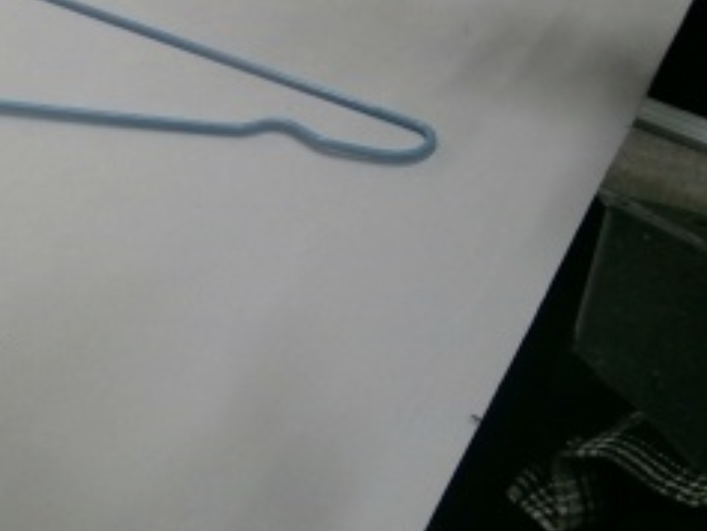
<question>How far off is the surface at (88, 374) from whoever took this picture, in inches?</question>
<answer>The camera is 7.6 inches from the surface at (88, 374).</answer>
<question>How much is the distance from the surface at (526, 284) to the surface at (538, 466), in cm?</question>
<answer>Approximately 6.9 centimeters.</answer>
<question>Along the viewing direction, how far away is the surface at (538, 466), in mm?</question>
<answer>About 224 millimeters.</answer>
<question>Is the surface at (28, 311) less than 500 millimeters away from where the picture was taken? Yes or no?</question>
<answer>yes</answer>
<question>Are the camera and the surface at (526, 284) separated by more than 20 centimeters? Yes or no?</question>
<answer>yes</answer>
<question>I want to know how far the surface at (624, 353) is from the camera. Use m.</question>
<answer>Maybe 0.095 meters.</answer>
